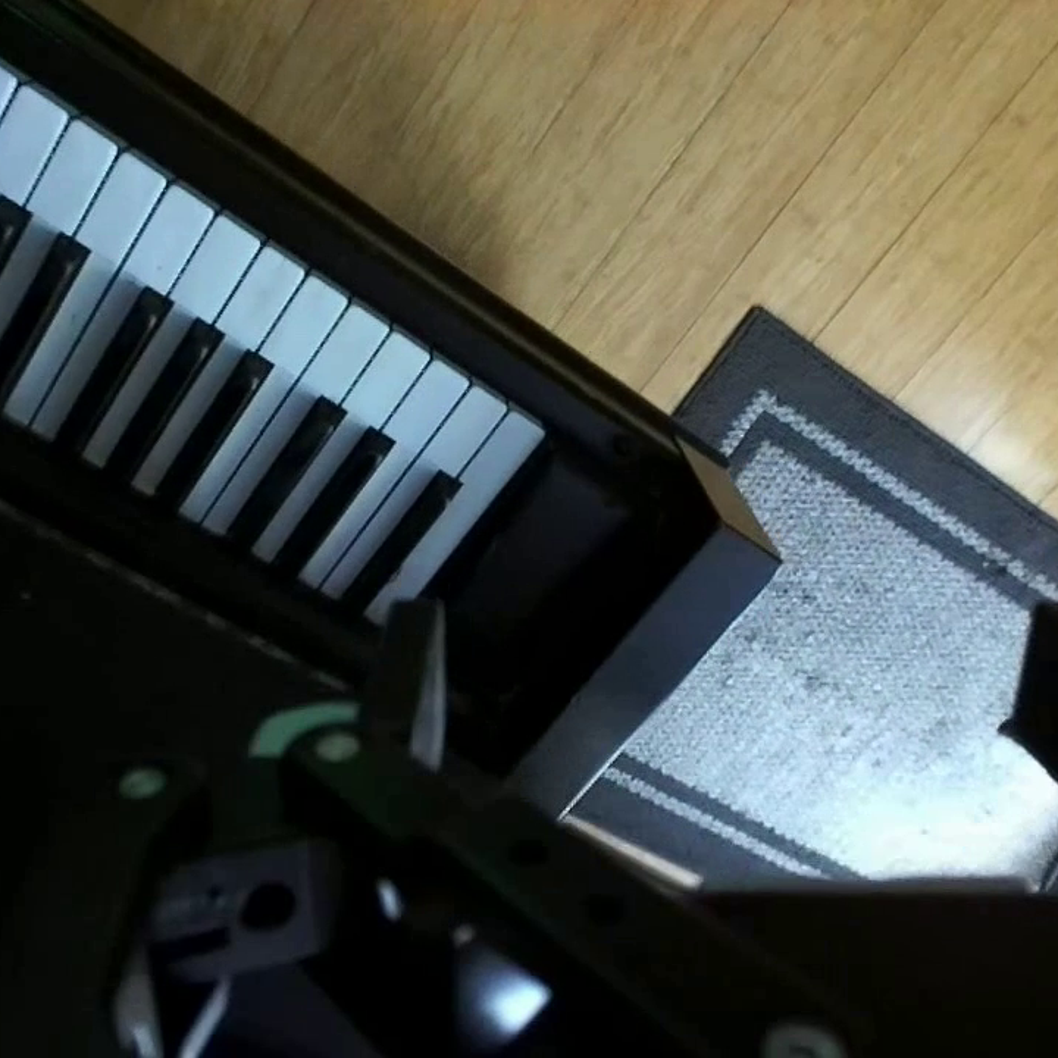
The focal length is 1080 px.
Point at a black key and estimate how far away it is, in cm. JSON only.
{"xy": [319, 423], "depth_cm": 54.0}
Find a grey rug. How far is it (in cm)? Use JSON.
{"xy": [822, 761], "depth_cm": 157.4}
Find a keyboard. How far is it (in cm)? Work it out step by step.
Position in the image: (162, 310)
Edges: (61, 472), (266, 137)
Span in pixels = sqrt((266 - 61)^2 + (472 - 137)^2) = 393 px
True span: about 19.2 cm
Distance from the camera = focal length * true span / span in pixels = 1080 * 19.2 / 393 = 52.8 cm
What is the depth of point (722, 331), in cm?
135.2
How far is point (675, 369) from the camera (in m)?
1.370
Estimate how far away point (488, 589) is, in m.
0.584
